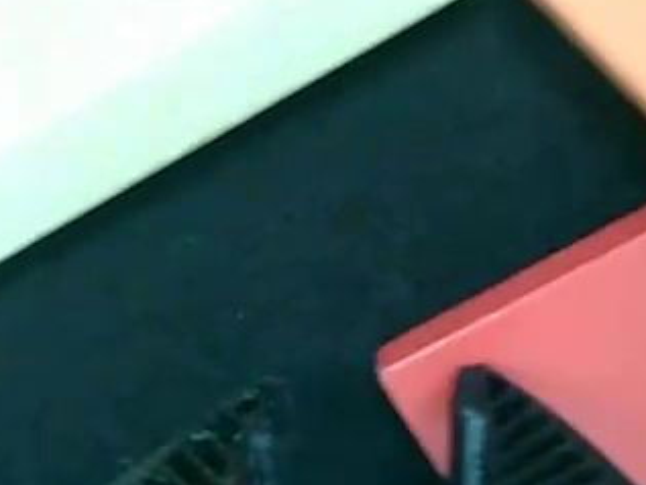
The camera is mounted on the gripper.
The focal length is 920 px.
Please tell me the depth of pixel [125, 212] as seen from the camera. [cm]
11.8
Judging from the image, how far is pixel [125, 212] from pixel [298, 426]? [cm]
3.9
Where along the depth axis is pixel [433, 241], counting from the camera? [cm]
12.3
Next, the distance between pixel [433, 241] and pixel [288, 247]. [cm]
1.9
